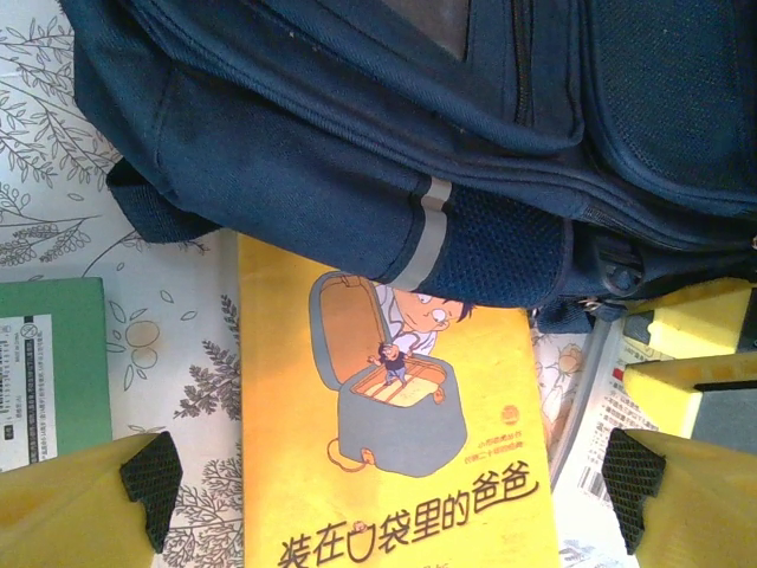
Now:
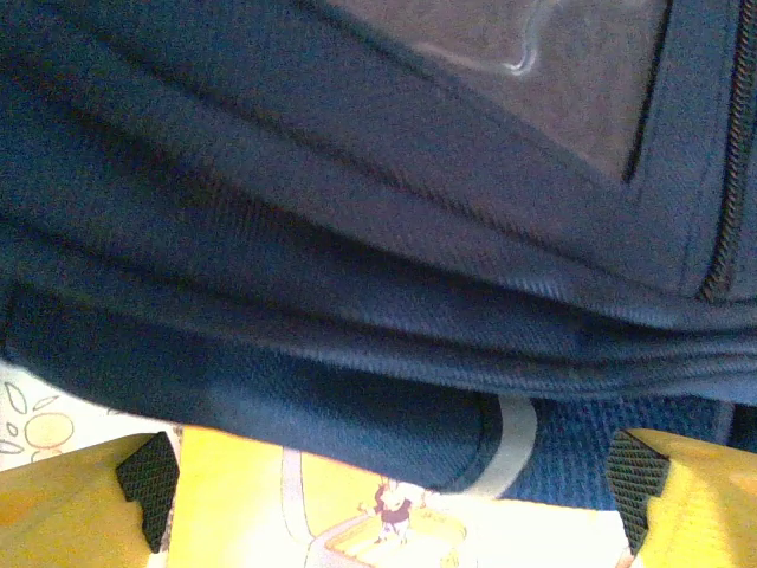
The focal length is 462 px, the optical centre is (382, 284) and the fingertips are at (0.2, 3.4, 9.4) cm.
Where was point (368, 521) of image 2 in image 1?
[377, 369]
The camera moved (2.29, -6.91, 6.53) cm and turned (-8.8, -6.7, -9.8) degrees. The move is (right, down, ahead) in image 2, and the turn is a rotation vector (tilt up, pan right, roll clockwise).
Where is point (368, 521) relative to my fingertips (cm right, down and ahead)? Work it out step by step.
Match in image 1: (377, 369)
Lens distortion: small
With the camera's turn undone = (377, 369) rotated by (8.8, 6.7, 9.8) degrees = (422, 300)
Parallax in y = 300 - 521 = -221 px
Pixels from centre = 300 - 284 = 16 px
Depth = (focal length × move down - pixels from centre × move ahead) / parallax = (462 × (-6.91) - 16 × 6.53) / (-221) = (-3192.42 - 104.48) / (-221) = -3296.9 / (-221) = 14.9 cm
Right of the camera = (x - centre x) × depth / focal length = (368 - 382) × 14.9 / 462 = -0.5 cm
Down from the camera = (y - centre y) × depth / focal length = (521 - 284) × 14.9 / 462 = 7.6 cm
Offset = (right, down, depth) - fingertips = (-0.5, 7.6, 14.9) - (0.2, 3.4, 9.4) = (-0.7, 4.2, 5.5) cm
Is that point where the fingertips would close? no
